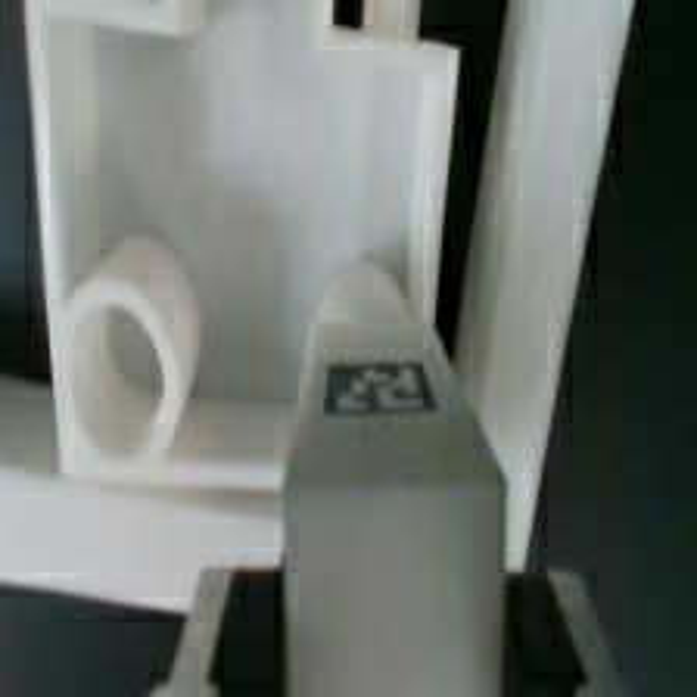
<question>Where along the depth axis is the spot at pixel x=630, y=119, counting from the camera, in metres?</question>
<answer>0.154</answer>
<question>Let me know the depth of the spot at pixel x=138, y=266. Measure in metres.</question>
<answer>0.139</answer>
<question>Measure the spot at pixel x=278, y=505 to the spot at pixel x=73, y=79, straight line. Measure in metres.</question>
<answer>0.088</answer>
<question>how far is it the spot at pixel x=266, y=303 to the spot at pixel x=206, y=527
Measure in metres.</question>
<answer>0.043</answer>
